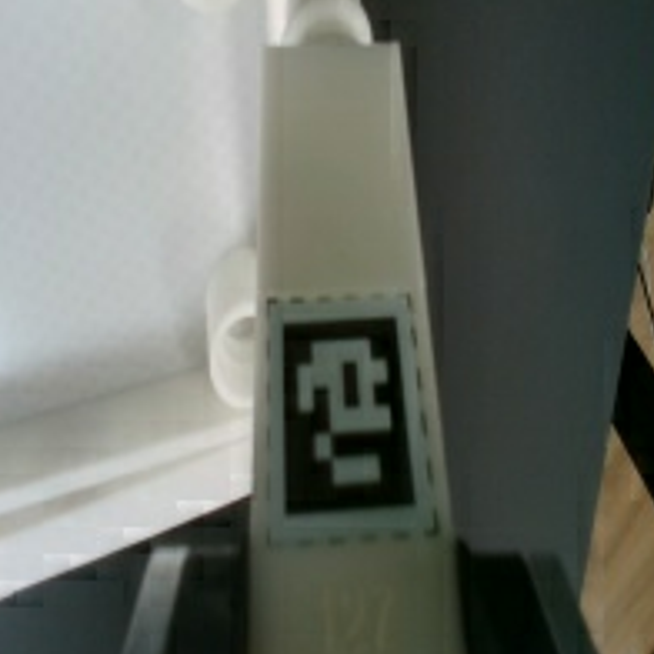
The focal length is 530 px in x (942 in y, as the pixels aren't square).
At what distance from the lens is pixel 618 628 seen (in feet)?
6.062

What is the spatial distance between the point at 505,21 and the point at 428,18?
0.117ft

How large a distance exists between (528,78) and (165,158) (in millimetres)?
162

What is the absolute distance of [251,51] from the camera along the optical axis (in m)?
0.206

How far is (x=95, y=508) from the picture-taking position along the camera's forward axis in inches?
9.15

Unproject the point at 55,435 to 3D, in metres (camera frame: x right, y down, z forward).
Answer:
(-0.121, 0.027, 0.233)

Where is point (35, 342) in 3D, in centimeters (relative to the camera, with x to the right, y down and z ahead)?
(-12.6, 0.4, 22.7)

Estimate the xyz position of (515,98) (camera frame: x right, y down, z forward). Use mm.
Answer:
(86, -59, 243)

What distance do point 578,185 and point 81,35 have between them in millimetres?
231

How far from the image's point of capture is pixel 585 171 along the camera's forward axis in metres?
0.267

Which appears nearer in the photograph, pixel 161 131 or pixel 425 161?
pixel 161 131

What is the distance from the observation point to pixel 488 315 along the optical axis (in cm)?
28.5

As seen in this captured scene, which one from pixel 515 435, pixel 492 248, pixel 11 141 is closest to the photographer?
pixel 11 141

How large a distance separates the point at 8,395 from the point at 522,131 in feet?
0.799

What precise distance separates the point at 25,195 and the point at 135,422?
0.223 feet

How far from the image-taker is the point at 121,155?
209mm

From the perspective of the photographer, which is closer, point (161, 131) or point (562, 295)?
point (161, 131)

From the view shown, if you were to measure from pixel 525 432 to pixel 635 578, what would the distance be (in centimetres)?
175.2

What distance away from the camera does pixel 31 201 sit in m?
0.207

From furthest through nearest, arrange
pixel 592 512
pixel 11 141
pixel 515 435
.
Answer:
pixel 592 512, pixel 515 435, pixel 11 141

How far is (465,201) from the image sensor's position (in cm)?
25.7

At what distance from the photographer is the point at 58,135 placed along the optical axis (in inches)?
7.92

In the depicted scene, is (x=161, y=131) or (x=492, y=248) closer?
(x=161, y=131)
